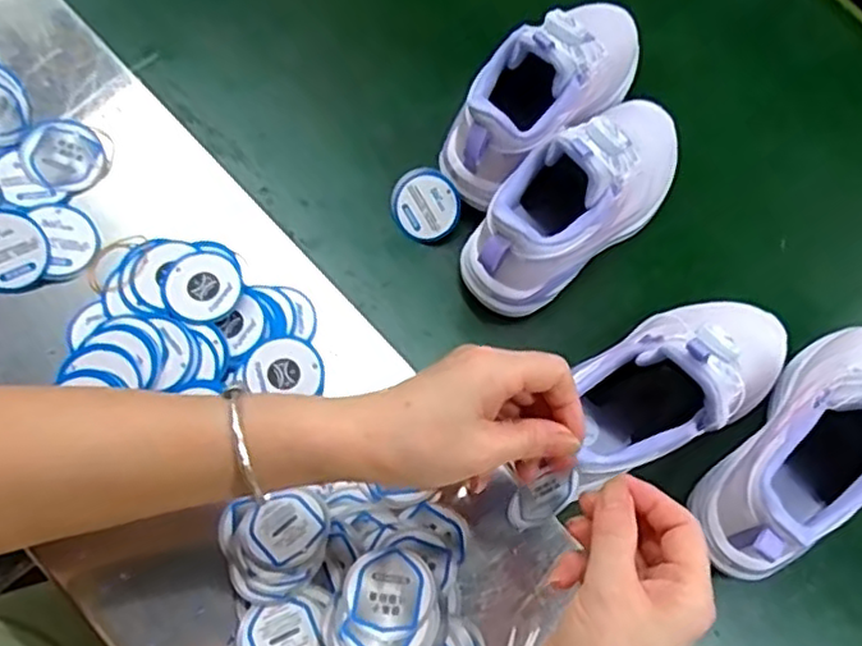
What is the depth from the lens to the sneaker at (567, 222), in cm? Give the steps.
Opposite edges: (464, 286), (673, 120)
Physical size across the line of sight ≈ 18.6 cm
Apparent size = √((673 − 464)² + (286 − 120)²) = 267 px
Focal length ≈ 720 px
Distance = focal length × physical size ÷ apparent size = 720 × 18.6 ÷ 267 = 50.2 cm
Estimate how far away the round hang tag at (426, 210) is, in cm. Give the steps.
Opposite edges: (425, 167), (425, 245)
Physical size across the line of sight ≈ 5.7 cm
Apparent size = 245 − 167 = 78 px
Distance = focal length × physical size ÷ apparent size = 720 × 5.7 ÷ 78 = 52.6 cm
